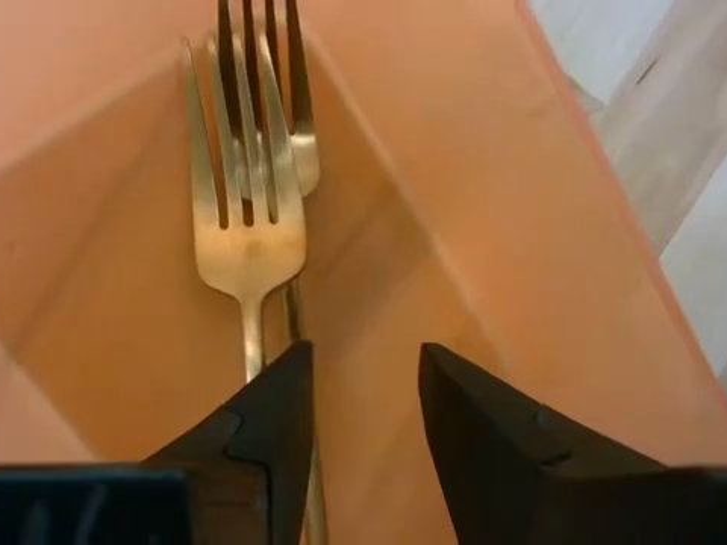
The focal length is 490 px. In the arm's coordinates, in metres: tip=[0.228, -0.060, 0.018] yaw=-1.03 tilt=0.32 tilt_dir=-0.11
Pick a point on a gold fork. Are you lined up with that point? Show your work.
Gold fork: pixel (250, 244)
Going straight down, the gripper lands at: (341, 336)
Gap right in the image ≈ -0.025 m
Gap up in the image ≈ 0.027 m
Image right, in the arm's axes = (cos(yaw), sin(yaw)) = (cos(-1.03), sin(-1.03)) = (0.515, -0.857)
Image up, in the arm's axes = (-sin(yaw), cos(yaw)) = (0.857, 0.515)
Move = gap right · image right + gap up · image up = -0.025 · (0.515, -0.857) + 0.027 · (0.857, 0.515) = (0.010, 0.035) m
Target = tip + move = (0.228, -0.060) + (0.010, 0.035) = (0.238, -0.025) m
Length of the move = √(0.010² + 0.035²) = 0.036 m
Lined up (within 0.02 m)? 0.036 ≥ 0.02, so no
